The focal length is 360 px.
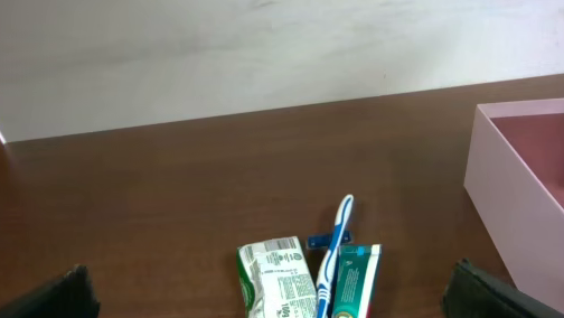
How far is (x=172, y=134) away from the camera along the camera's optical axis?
0.590 meters

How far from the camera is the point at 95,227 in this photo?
0.406 m

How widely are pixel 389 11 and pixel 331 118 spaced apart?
18.0 centimetres

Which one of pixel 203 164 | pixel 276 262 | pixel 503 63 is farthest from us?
pixel 503 63

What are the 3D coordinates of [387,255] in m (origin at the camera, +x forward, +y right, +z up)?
(0.320, 0.092, -0.085)

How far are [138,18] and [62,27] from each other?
4.90 inches

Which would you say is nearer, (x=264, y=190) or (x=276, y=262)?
(x=276, y=262)

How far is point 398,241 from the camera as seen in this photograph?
0.333 m

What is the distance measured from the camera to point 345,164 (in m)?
0.453

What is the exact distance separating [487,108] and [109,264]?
0.389m

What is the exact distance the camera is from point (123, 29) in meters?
0.557

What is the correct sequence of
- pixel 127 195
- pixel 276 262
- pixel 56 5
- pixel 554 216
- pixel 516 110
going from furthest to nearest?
pixel 56 5
pixel 127 195
pixel 516 110
pixel 276 262
pixel 554 216

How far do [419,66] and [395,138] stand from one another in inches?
6.74

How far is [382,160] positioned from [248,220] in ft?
0.591

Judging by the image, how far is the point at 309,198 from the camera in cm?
40.3

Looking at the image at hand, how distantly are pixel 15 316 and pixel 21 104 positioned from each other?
0.699 meters

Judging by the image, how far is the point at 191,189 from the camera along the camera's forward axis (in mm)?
448

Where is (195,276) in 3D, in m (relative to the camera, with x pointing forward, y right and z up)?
(0.328, -0.079, -0.106)

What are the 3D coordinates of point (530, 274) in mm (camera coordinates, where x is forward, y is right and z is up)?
(253, 172, -80)

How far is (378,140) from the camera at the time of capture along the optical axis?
49.0 centimetres

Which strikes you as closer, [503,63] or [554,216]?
[554,216]

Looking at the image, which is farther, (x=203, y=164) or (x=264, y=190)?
(x=203, y=164)

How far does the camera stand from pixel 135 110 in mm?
627
